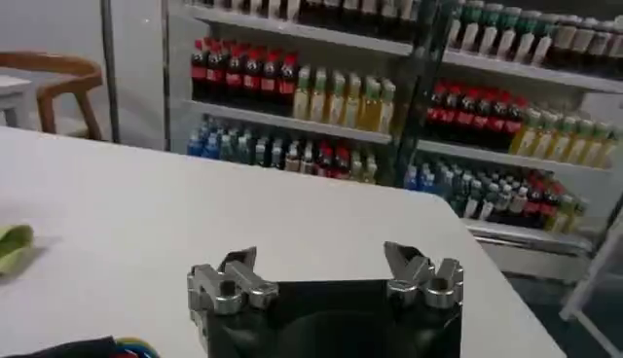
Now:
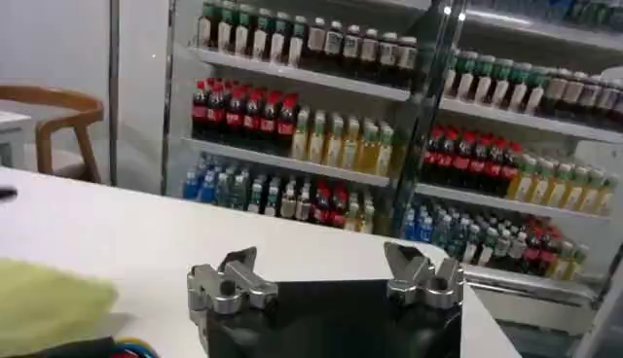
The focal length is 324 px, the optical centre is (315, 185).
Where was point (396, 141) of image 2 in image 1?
[398, 98]
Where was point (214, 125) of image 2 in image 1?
[215, 86]
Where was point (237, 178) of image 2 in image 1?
[239, 140]
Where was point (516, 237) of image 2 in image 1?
[517, 192]
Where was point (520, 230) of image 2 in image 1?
[521, 184]
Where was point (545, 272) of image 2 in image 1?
[544, 225]
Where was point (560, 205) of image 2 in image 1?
[562, 159]
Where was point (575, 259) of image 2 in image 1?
[575, 211]
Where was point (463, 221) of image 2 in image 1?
[465, 177]
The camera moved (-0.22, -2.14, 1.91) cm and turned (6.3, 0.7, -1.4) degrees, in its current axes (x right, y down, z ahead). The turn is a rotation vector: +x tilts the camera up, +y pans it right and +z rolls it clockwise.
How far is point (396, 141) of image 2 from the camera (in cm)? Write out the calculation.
Same point in image 1: (398, 98)
Lens distortion: small
Without the rotation = (398, 98) rotated by (-6.3, -0.7, 1.4) degrees = (394, 137)
Disparity in y = 137 − 141 = -4 px, too small to triangulate
Estimated depth ≈ 135.2 cm
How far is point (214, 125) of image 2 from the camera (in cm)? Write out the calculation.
Same point in image 1: (215, 86)
Lens distortion: small
Without the rotation = (215, 86) rotated by (-6.3, -0.7, 1.4) degrees = (215, 121)
Disparity in y = 121 − 125 = -4 px, too small to triangulate
Estimated depth ≈ 134.7 cm
